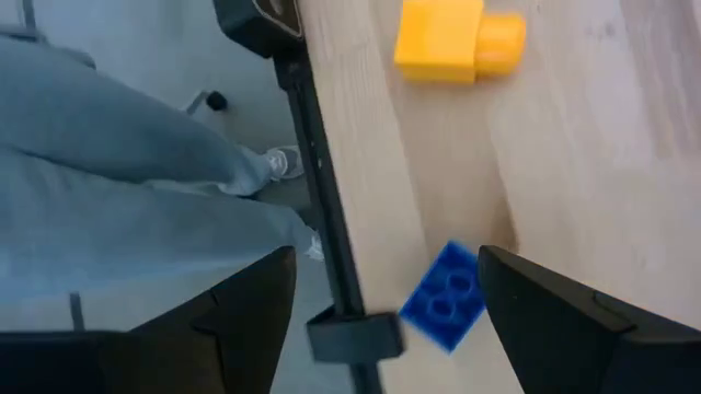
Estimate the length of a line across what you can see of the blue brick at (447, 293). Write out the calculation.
Physical size ≈ 3.2 cm
Edges: (423, 276), (479, 316)
Size in the image = √((479 − 423)² + (316 − 276)²) = 69 px
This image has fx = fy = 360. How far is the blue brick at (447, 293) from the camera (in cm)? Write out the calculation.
Distance = focal length × physical size ÷ size in the image = 360 × 3.2 ÷ 69 = 16.7 cm
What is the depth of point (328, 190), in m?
0.221
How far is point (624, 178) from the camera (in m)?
0.166
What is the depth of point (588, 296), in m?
0.071
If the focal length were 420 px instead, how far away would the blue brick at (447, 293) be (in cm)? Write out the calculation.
Distance = focal length × physical size ÷ size in the image = 420 × 3.2 ÷ 69 = 19.5 cm
